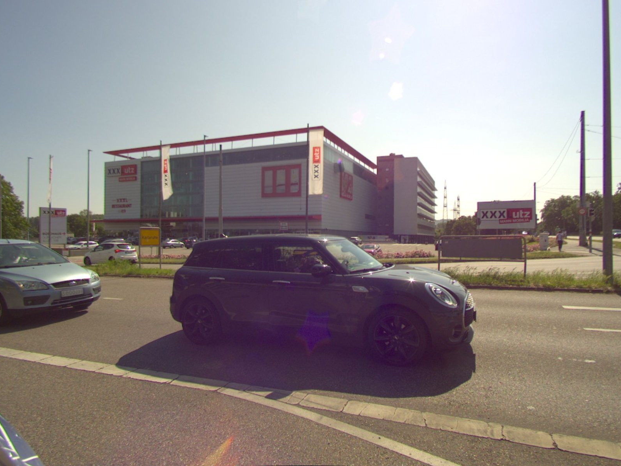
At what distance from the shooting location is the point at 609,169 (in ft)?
29.7

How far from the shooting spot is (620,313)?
6.48m

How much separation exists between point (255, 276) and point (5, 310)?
481cm

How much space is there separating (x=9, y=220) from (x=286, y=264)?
5850cm

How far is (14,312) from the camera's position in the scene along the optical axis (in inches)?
253

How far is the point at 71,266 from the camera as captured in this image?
303 inches

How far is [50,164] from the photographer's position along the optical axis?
142 ft

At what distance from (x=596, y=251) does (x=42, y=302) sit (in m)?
36.8

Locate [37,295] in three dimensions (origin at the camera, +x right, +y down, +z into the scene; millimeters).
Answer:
(-4667, 1044, 6563)

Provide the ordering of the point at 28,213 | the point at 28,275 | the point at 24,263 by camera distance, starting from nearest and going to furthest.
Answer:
1. the point at 28,275
2. the point at 24,263
3. the point at 28,213

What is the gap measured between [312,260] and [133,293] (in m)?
6.84

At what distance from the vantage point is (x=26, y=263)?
7373mm

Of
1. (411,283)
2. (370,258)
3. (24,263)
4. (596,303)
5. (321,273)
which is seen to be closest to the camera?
(411,283)

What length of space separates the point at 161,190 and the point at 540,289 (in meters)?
35.3

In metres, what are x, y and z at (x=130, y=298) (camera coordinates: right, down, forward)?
(-4.40, 1.56, 9.42)

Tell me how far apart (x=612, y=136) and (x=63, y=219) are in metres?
53.0

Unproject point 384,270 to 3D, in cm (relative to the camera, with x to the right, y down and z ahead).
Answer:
(95, 47, 500)

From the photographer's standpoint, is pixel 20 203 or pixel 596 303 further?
pixel 20 203

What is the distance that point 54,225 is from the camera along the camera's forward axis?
150ft

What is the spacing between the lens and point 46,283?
6748 mm

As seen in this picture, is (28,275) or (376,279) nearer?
(376,279)

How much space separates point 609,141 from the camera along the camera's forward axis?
356 inches

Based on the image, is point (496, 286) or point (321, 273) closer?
point (321, 273)
